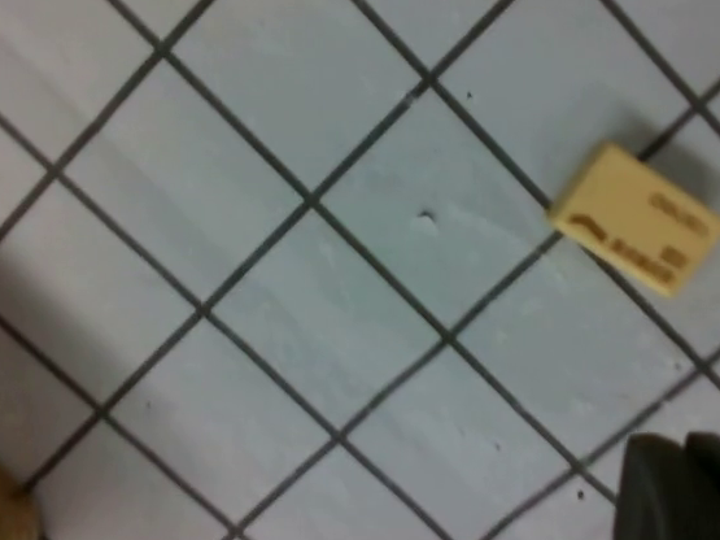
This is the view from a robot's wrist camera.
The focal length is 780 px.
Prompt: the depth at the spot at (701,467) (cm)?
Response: 10.3 cm.

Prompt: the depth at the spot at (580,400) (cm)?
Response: 23.5 cm.

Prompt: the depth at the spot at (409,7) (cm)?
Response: 20.6 cm.

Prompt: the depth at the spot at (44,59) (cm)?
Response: 21.1 cm.

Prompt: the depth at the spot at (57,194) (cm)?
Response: 21.5 cm.

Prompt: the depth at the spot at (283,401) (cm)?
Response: 23.6 cm.

